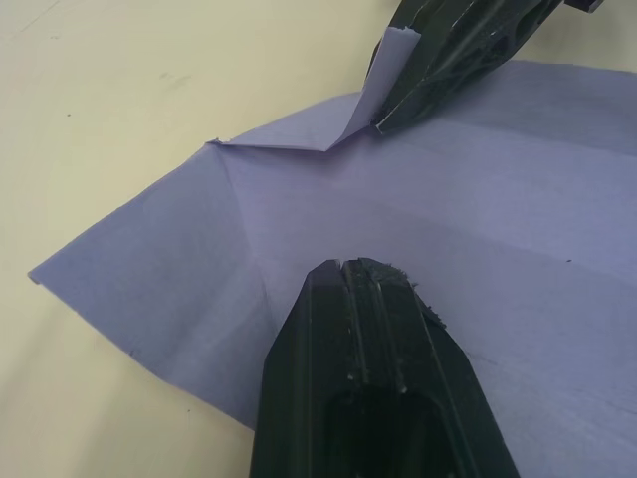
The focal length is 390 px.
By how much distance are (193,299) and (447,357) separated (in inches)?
2.19

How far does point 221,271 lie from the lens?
0.10 m

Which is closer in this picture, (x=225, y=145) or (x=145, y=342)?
(x=145, y=342)

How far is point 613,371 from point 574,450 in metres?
0.02

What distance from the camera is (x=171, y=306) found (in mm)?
85

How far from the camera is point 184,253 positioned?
94 mm

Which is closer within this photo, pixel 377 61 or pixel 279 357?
pixel 279 357

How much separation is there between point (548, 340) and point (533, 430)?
2.0 centimetres

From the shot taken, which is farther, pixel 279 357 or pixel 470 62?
pixel 470 62

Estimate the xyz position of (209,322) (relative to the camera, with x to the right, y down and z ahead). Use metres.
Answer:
(-0.024, 0.018, 0.086)

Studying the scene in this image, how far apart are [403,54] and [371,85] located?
0.036 ft

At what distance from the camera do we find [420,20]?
0.336 ft

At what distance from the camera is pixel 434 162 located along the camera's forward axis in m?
0.12

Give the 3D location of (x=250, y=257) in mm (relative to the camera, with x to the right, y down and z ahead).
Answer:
(-18, 5, 103)

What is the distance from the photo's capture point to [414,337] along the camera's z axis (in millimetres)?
62

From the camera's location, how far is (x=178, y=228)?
9.8 cm

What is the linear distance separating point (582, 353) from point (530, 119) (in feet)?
0.23

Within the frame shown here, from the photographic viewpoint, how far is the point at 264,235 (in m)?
0.11

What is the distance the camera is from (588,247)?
95 mm

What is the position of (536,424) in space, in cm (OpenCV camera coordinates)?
(4.2, 3.6, 7.5)

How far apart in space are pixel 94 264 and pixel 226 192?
41 millimetres
